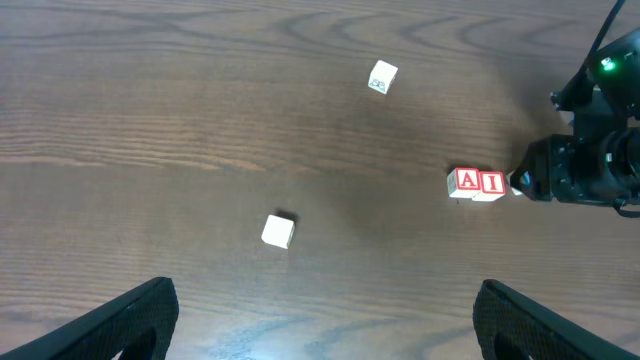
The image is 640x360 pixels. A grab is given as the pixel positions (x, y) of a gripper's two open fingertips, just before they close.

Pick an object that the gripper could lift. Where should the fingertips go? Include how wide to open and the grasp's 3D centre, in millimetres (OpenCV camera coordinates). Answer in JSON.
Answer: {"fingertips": [[259, 228], [300, 240]], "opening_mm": 53, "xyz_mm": [-53, 67, 404]}

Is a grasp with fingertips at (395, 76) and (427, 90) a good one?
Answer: No

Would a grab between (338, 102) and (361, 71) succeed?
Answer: No

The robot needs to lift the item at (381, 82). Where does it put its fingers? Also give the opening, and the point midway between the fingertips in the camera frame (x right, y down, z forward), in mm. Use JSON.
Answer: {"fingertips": [[366, 74], [396, 89]], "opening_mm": 52, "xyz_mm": [87, -146, 482]}

